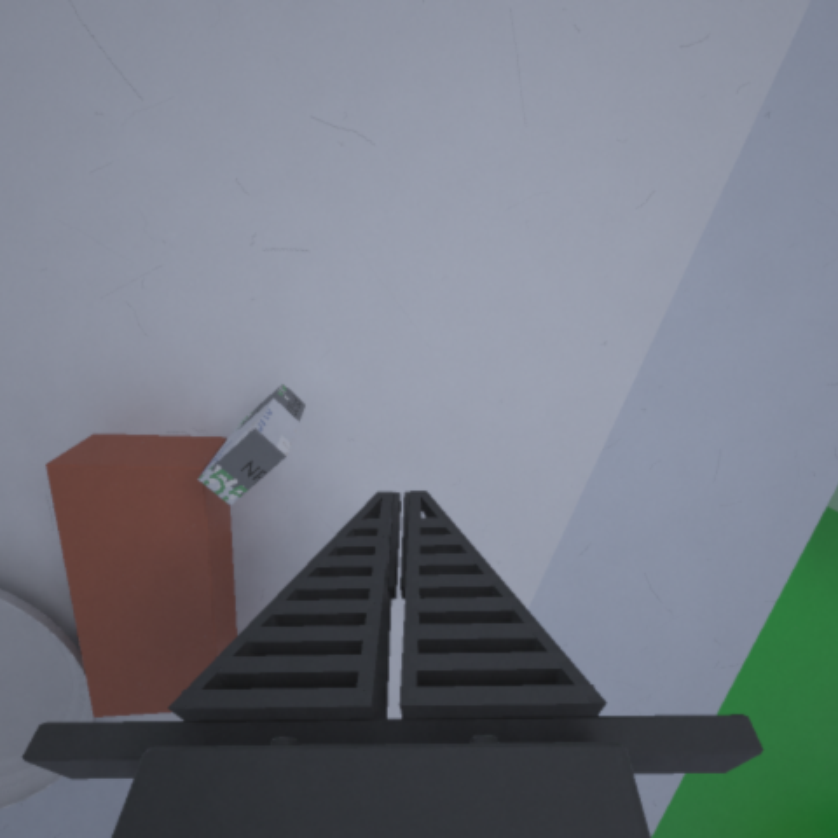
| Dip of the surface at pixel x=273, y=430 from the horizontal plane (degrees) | 90 degrees |
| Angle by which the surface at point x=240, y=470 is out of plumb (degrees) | 90 degrees |
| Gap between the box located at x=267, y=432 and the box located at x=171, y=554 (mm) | 11 millimetres |
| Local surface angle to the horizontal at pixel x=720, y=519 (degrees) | 0 degrees |
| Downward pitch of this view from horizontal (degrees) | 70 degrees |
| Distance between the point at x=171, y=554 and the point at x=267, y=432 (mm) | 83 millimetres |
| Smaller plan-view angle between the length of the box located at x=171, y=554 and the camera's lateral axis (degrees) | 85 degrees |
